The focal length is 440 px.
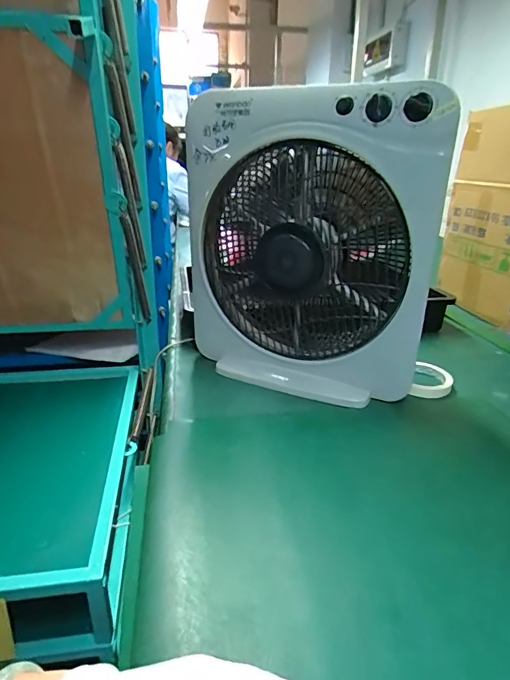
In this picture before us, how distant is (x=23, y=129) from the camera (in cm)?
69.0

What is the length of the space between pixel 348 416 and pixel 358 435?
52 mm

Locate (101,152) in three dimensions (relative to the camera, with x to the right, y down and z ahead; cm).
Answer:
(-25.4, -31.0, 72.6)

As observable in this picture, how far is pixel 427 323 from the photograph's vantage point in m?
0.91

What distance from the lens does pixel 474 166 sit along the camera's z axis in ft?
3.43

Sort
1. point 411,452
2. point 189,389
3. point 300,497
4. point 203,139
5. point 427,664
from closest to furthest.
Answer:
point 427,664 → point 300,497 → point 411,452 → point 203,139 → point 189,389

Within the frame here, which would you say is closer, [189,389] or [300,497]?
[300,497]

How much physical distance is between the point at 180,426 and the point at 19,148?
1.703ft

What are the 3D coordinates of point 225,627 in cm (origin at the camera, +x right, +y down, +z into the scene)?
(-2.4, 22.8, 34.8)

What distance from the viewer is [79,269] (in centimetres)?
81.0

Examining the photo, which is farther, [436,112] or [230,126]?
[230,126]

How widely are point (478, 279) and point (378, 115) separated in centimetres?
60.8

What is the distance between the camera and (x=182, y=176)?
197.8cm

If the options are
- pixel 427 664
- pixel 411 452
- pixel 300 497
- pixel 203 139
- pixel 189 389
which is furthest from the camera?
pixel 189 389

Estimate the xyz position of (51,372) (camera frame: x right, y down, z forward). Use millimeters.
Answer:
(-456, 73, 980)

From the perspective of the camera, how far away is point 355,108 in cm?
53.4

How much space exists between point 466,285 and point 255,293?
0.63 meters

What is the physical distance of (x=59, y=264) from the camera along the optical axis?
80.0 centimetres

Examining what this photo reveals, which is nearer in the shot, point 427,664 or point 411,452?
point 427,664

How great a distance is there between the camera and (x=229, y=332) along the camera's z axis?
738mm

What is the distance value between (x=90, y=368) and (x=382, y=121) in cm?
78.4

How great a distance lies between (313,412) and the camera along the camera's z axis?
63.6cm

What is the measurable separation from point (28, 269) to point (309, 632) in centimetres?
75.1
